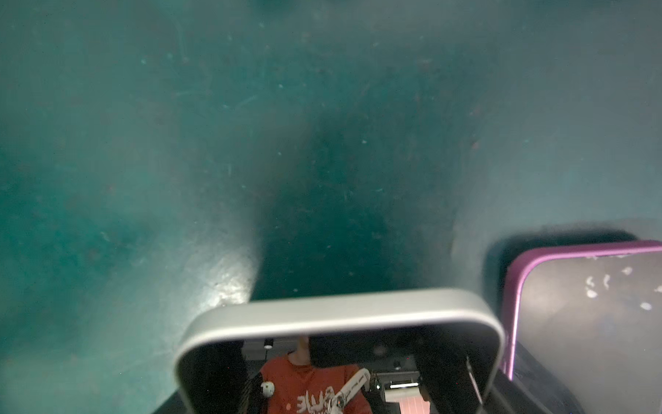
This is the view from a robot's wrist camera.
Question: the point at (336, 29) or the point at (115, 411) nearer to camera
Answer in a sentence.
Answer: I'd say the point at (336, 29).

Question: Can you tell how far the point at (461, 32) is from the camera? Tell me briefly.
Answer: Depth: 0.080 m.

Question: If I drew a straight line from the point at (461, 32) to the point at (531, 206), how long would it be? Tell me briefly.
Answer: 0.067 m

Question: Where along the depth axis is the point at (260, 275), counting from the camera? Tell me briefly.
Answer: Estimated at 0.097 m.

